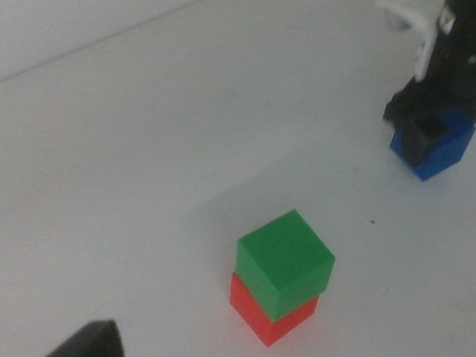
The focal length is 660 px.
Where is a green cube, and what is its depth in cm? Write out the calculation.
Position in the image: (283, 256)
Endpoints: (246, 288), (320, 239)
Apparent size = sqrt((320 - 246)^2 + (288 - 239)^2) = 89 px
True size: about 6.7 cm
Distance = focal length * true size / apparent size = 660 * 6.7 / 89 = 49.7 cm
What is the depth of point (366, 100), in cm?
71.9
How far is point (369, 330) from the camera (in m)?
0.550
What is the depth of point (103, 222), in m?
0.588
